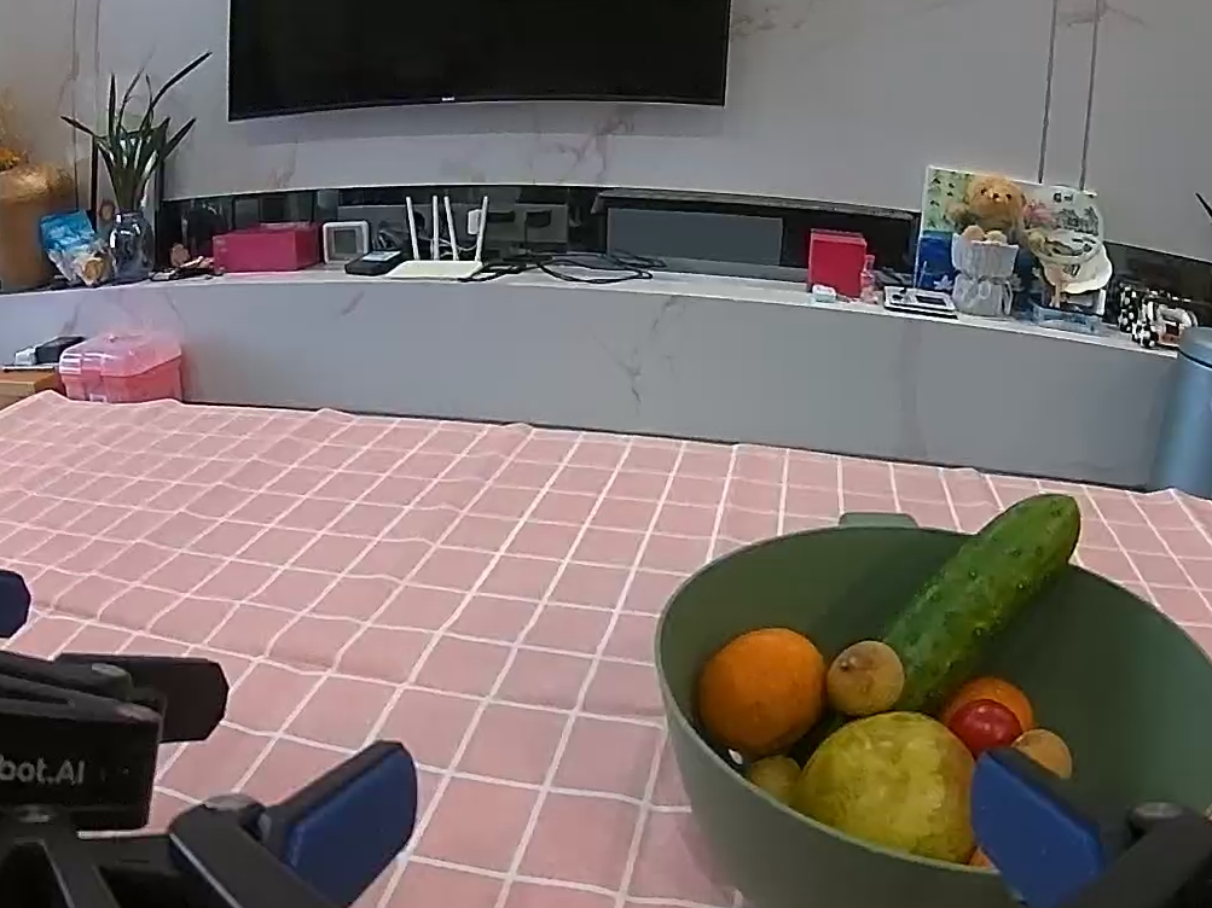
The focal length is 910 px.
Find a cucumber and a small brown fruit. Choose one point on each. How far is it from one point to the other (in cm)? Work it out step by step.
Cucumber: pixel (962, 609), depth ≈ 31.9 cm
Small brown fruit: pixel (868, 674), depth ≈ 29.9 cm
Offset in the image plane ≈ 4.4 cm
Depth offset = 31.9 − 29.9 = 2.0 cm
Straight-line distance = √(offset in the image plane² + depth offset²) = √(4.4² + 2.0²) = 4.8 cm
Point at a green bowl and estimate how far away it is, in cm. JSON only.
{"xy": [1143, 712], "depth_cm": 30.8}
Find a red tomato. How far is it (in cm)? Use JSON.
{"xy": [983, 723], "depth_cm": 29.2}
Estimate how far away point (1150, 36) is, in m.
1.597
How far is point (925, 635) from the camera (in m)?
0.320
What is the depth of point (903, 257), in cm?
193.6
